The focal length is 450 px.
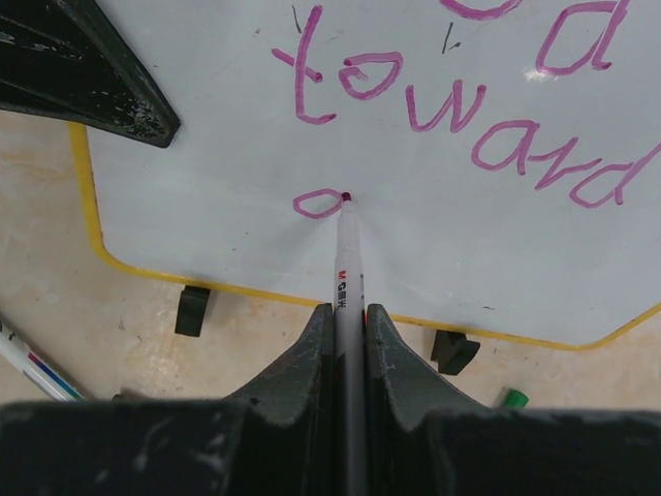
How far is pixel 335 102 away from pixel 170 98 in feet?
0.180

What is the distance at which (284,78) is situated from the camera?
14.6 centimetres

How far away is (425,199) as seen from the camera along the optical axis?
0.602 feet

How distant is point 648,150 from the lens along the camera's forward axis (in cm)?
15.7

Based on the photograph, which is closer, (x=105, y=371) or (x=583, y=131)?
(x=583, y=131)

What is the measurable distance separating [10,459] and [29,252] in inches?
9.67

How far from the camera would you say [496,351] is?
29.0 centimetres

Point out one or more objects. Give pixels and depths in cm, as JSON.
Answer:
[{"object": "whiteboard", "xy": [219, 155], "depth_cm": 17.1}, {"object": "white marker", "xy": [346, 264], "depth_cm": 15.1}]

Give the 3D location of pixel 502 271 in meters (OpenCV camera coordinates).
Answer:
(0.086, 0.012, 0.216)

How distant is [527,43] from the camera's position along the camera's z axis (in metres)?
0.131

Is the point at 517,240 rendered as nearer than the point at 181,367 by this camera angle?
Yes

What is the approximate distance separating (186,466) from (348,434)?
0.190 ft

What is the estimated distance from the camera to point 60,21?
0.123 meters

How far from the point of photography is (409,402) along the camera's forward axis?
2.72 inches

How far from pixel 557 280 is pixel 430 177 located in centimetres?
10.1

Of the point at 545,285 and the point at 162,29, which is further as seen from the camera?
the point at 545,285

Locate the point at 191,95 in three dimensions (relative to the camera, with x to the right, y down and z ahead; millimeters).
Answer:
(-46, -51, 152)

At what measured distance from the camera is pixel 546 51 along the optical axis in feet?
0.434
